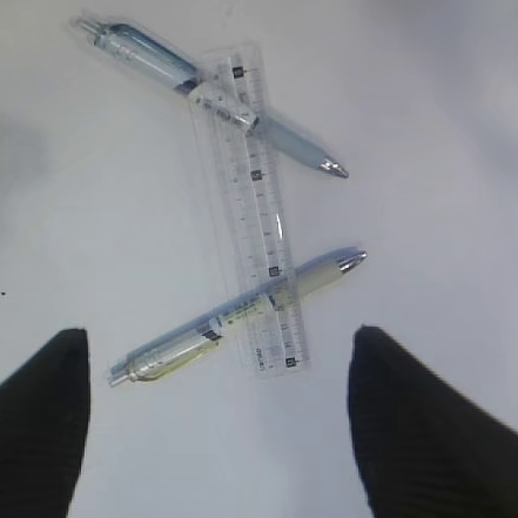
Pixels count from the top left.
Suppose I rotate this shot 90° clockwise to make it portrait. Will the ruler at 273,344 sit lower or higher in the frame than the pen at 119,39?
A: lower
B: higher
A
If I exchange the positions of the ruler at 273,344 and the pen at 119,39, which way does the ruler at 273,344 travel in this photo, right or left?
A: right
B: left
B
